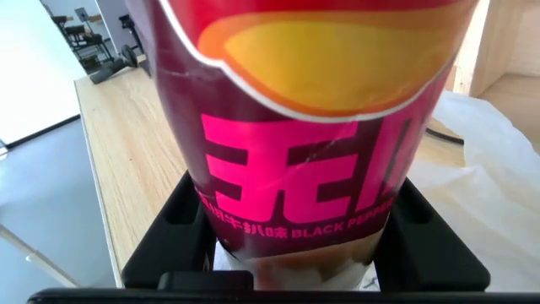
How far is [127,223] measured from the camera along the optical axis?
0.27 metres

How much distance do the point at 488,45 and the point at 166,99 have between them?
382mm

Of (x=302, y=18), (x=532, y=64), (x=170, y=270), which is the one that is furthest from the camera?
(x=532, y=64)

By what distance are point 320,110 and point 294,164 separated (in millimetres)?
13

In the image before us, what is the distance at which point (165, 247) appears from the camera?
0.07m

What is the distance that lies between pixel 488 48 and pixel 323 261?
14.28 inches

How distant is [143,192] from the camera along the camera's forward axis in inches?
11.82

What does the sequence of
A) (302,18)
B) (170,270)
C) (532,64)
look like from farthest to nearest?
1. (532,64)
2. (170,270)
3. (302,18)

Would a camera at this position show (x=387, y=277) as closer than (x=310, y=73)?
No

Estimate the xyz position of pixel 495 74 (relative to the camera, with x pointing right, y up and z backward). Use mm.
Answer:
(291, 97, -349)

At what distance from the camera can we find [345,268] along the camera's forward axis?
0.08 m

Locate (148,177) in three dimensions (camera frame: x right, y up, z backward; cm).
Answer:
(-14.1, -3.2, -31.9)

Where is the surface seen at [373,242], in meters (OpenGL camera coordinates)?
(0.031, -0.027, -0.081)

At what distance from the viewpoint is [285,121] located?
5.0 cm

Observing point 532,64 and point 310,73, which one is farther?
point 532,64

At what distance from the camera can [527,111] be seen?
1.023 feet

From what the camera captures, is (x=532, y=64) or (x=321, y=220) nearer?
(x=321, y=220)

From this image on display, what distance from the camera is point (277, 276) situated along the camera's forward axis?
0.08 meters

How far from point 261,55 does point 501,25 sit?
390 mm

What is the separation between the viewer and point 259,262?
0.08m

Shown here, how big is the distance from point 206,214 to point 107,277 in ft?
4.78

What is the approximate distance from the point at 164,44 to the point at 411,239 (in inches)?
2.99

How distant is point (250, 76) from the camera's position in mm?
45
